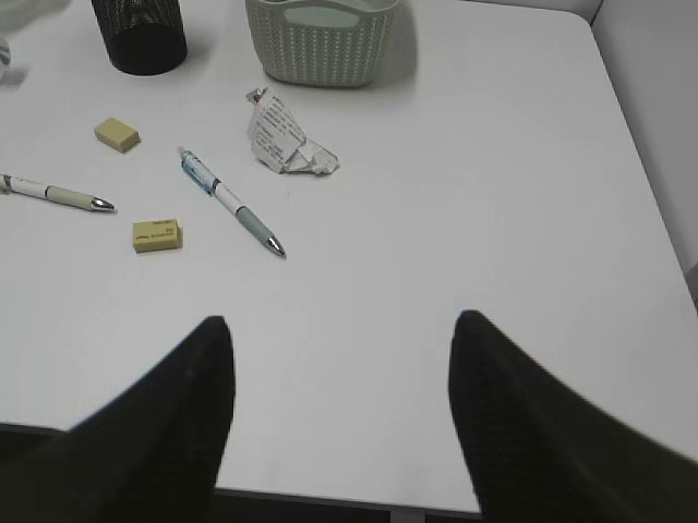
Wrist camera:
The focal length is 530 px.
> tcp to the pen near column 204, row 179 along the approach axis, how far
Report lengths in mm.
I'd say 329 mm.
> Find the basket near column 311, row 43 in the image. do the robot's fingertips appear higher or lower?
The robot's fingertips are lower in the image.
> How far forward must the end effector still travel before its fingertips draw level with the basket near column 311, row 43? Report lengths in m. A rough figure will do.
Around 0.42 m forward.
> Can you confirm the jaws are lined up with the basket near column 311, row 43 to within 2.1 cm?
no
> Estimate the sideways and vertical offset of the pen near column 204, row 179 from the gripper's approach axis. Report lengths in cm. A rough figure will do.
You'd move 11 cm left and 6 cm down.
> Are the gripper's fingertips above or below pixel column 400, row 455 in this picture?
In the picture, the gripper's fingertips are above pixel column 400, row 455.
